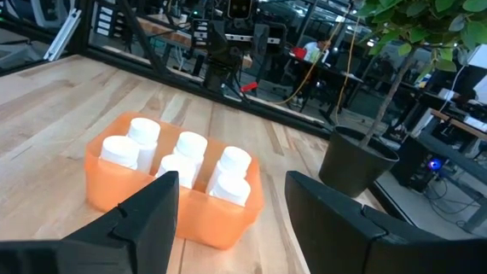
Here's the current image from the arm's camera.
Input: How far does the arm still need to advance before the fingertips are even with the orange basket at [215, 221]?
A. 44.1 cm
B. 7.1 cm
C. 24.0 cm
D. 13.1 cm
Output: D
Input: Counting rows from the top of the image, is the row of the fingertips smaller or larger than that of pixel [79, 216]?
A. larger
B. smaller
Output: B
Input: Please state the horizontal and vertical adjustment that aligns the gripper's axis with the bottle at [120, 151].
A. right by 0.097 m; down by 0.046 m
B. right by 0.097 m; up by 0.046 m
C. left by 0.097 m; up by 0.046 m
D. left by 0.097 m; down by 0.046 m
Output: D
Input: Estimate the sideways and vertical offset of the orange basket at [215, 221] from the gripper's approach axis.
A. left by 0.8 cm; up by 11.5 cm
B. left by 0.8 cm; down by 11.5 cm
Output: B
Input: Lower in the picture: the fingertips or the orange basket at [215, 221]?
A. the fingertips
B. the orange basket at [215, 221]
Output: B
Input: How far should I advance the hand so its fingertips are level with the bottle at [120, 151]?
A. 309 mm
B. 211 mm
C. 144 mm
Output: C
